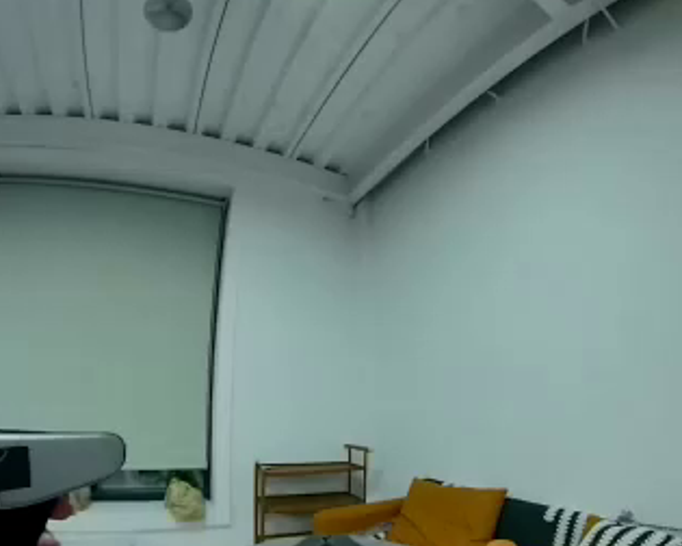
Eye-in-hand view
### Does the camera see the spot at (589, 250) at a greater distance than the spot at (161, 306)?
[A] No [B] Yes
A

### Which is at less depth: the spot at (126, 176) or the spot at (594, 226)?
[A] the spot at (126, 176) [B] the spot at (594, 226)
B

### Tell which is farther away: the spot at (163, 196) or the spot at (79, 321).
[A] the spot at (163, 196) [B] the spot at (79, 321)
A

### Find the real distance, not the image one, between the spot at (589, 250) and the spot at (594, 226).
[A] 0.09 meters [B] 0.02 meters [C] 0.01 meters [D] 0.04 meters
A

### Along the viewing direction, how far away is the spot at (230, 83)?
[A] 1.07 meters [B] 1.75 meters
B

